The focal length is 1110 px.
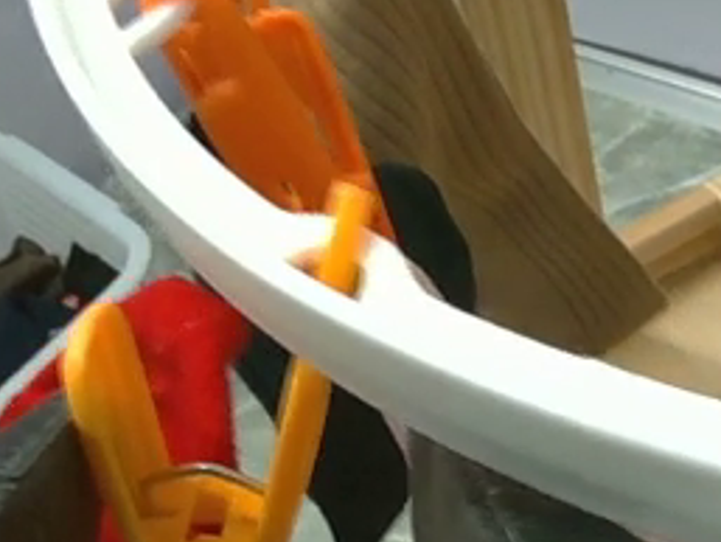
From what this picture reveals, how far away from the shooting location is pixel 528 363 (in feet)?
0.340

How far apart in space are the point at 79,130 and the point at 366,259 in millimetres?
821

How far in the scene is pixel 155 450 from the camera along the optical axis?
0.143 m

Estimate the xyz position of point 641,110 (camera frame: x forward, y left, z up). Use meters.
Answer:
(0.765, -0.190, 0.109)

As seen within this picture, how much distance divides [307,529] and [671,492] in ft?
1.787

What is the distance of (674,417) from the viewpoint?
97mm

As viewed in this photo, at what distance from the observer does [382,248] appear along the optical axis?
0.383ft

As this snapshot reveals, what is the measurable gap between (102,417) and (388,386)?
1.56 inches

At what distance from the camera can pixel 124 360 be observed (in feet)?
0.442

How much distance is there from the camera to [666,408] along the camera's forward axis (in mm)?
97

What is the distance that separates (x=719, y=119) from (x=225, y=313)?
0.636 metres

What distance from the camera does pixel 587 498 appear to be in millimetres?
105

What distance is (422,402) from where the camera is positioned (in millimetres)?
109

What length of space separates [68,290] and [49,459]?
2.044 feet

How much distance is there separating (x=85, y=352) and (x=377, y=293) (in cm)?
3.9

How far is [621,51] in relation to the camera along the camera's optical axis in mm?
814

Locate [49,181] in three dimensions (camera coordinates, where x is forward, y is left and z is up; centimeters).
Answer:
(72.8, 20.9, 6.0)

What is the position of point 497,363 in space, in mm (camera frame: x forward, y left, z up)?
(104, -13, -9)
